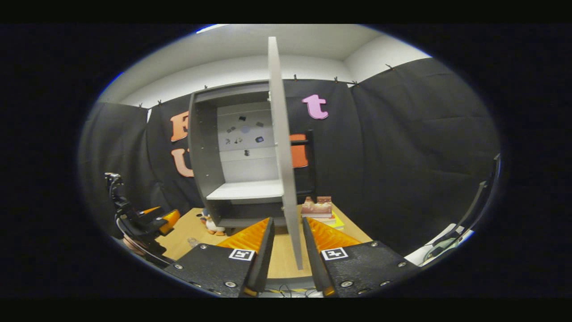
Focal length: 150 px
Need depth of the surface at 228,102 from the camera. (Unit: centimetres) I'd say 72.7cm.
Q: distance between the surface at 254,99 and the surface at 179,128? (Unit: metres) Close to 0.676m.
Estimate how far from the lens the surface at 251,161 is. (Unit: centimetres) Approximately 93.9cm.
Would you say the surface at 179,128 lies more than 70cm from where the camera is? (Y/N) Y
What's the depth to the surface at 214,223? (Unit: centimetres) I'd say 74.2cm.
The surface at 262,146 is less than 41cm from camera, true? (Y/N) N
